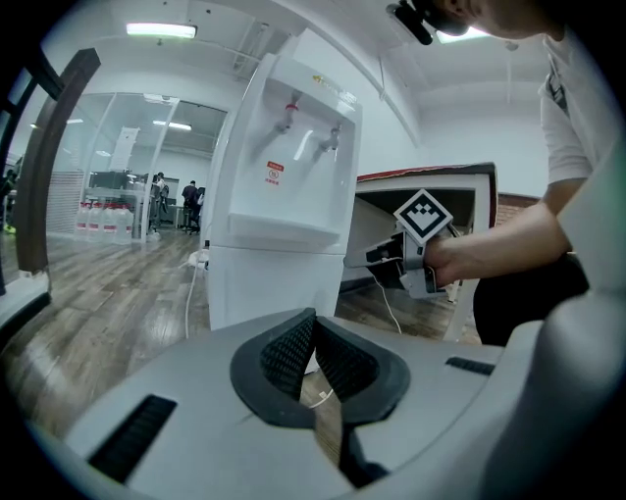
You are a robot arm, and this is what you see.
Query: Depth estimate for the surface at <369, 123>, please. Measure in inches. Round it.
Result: Approximately 40 inches
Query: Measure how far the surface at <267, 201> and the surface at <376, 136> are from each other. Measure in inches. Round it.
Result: Approximately 56 inches
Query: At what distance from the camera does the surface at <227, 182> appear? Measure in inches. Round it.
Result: Approximately 8 inches
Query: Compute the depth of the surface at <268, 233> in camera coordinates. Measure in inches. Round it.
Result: Approximately 10 inches
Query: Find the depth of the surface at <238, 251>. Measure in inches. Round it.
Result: Approximately 9 inches
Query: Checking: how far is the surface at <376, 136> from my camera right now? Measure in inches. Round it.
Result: Approximately 43 inches
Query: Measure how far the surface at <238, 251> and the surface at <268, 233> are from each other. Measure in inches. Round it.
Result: Approximately 2 inches
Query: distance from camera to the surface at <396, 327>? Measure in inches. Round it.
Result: Approximately 28 inches
